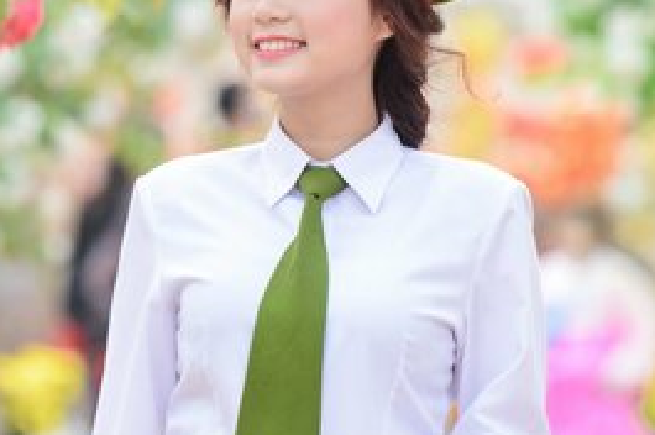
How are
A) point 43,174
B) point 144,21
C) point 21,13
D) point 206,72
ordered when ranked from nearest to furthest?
point 21,13, point 144,21, point 43,174, point 206,72

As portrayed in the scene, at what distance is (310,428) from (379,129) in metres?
0.55

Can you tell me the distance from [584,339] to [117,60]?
3.62 metres

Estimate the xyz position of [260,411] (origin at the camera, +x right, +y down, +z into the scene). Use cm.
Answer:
(-8, 22, 511)

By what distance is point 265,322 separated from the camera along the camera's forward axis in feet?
16.8

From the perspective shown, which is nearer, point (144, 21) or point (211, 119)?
point (144, 21)

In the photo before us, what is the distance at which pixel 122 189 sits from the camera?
1765 cm

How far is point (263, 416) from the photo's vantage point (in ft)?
16.7

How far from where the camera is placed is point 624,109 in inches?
1055

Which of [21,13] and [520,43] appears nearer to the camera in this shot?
[21,13]

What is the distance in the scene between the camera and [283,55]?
5371mm

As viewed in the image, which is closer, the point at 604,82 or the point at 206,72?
the point at 604,82

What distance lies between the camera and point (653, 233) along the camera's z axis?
118 ft

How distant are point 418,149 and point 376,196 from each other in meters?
0.37

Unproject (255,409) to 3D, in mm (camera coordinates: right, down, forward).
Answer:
(-82, 219, 5112)

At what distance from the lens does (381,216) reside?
17.4 feet

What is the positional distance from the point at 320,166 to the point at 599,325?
14248 mm

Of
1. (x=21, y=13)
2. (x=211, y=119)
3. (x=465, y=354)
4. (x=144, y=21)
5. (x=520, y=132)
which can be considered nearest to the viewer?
(x=465, y=354)

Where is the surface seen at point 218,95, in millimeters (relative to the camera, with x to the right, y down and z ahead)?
(-369, -415, 15135)

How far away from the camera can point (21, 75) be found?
16.7m

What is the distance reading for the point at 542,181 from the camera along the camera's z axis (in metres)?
25.7

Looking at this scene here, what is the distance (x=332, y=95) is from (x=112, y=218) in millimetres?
11733

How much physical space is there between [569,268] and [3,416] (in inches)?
104
